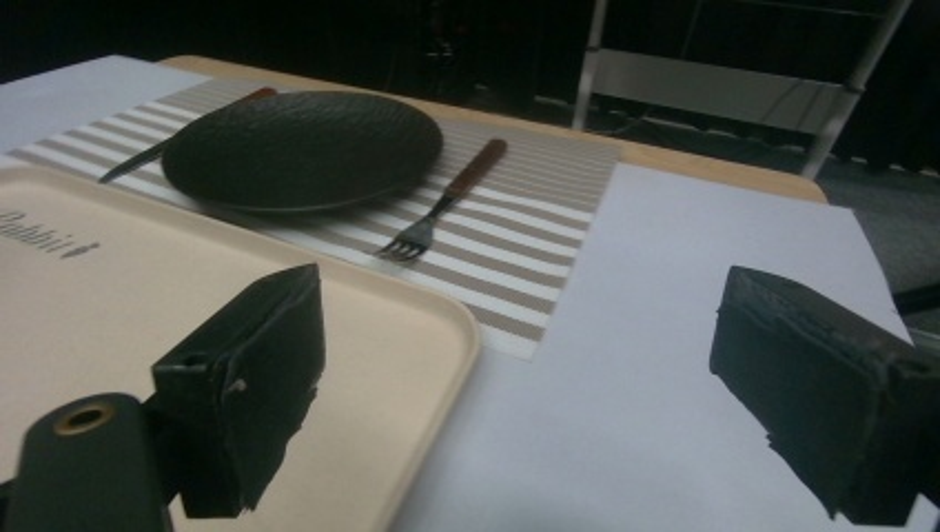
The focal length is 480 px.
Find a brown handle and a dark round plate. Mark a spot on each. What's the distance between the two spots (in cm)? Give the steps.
Brown handle: at (491, 154), depth ≈ 40.1 cm
Dark round plate: at (298, 151), depth ≈ 39.2 cm
Difference in the image plane ≈ 15.8 cm
Depth difference = 40.1 - 39.2 = 0.9 cm
Total distance = √(difference in the image plane² + depth difference²) = √(15.8² + 0.9²) = 15.8 cm
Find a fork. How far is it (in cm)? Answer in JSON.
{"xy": [409, 244], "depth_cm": 31.1}
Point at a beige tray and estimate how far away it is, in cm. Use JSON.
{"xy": [103, 304], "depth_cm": 25.7}
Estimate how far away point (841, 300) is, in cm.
28.7
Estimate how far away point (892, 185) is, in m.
1.74
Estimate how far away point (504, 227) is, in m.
0.33
